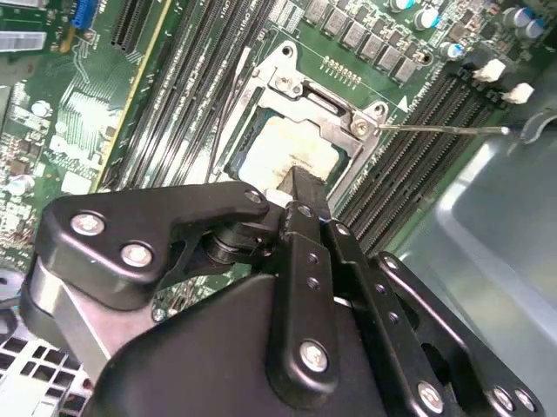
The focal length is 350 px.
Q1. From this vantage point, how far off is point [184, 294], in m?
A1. 0.216

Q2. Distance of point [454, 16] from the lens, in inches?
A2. 6.5

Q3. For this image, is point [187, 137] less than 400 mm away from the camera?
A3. yes

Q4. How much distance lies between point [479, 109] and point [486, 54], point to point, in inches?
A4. 1.3

